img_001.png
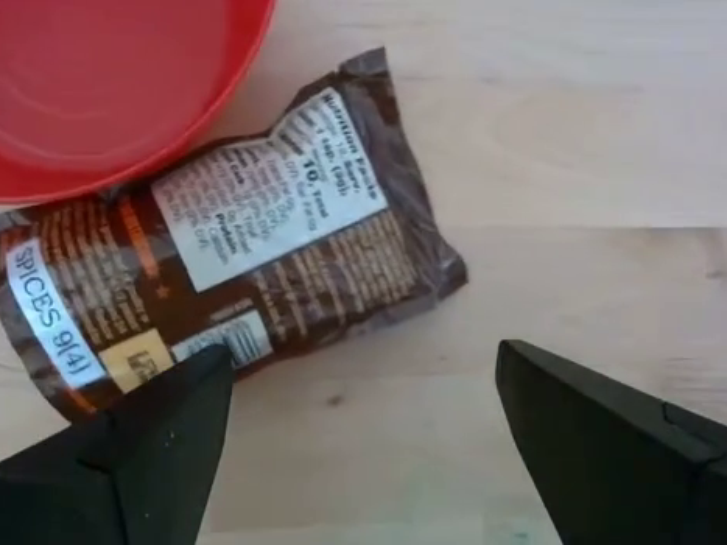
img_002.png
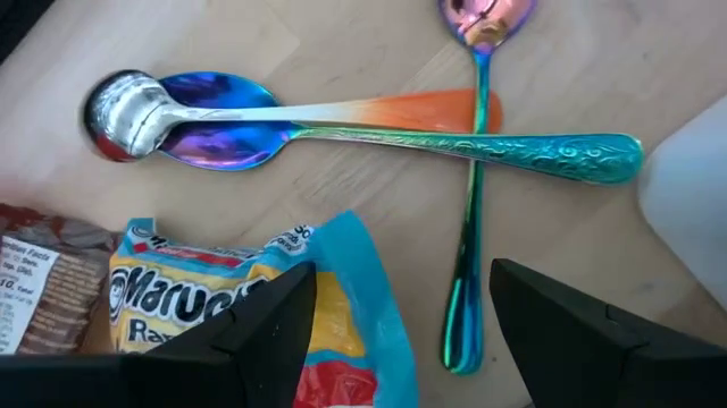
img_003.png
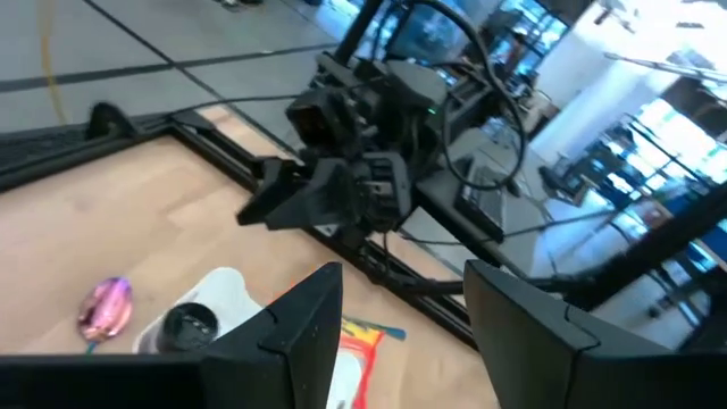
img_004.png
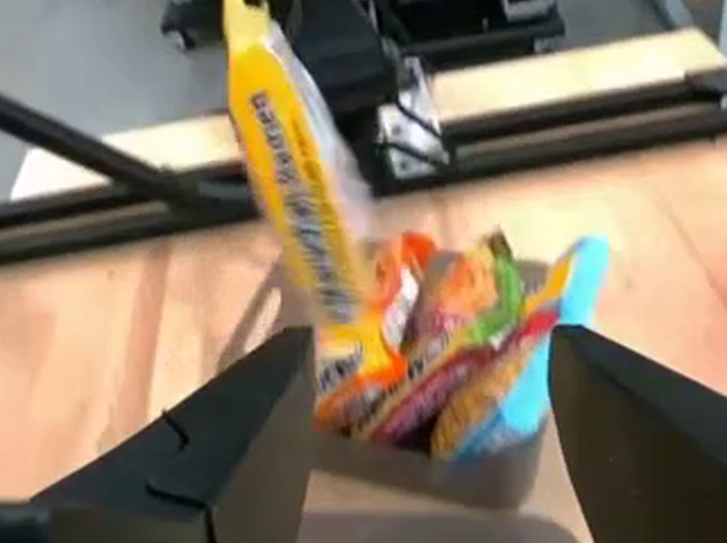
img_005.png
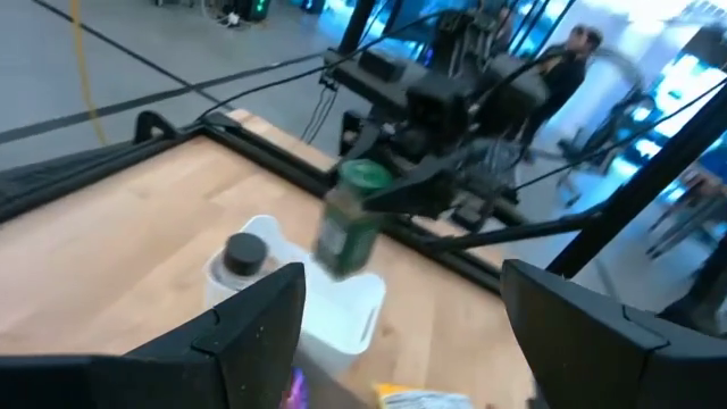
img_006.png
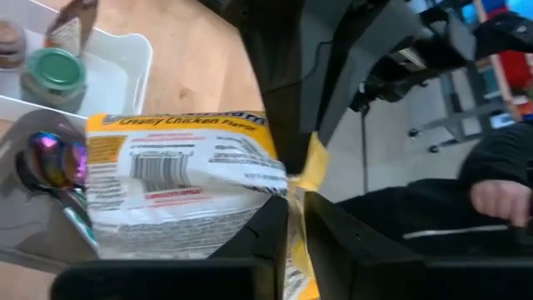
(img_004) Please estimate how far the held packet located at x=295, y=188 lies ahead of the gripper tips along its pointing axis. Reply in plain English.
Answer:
Close to 0.185 m.
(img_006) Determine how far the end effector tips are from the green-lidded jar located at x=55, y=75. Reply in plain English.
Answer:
The gap is 0.279 m.
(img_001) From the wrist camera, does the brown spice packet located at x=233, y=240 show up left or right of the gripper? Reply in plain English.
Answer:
Left, no doubt.
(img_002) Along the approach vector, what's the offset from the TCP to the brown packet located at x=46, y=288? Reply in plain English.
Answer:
That'd be 0.048 m.
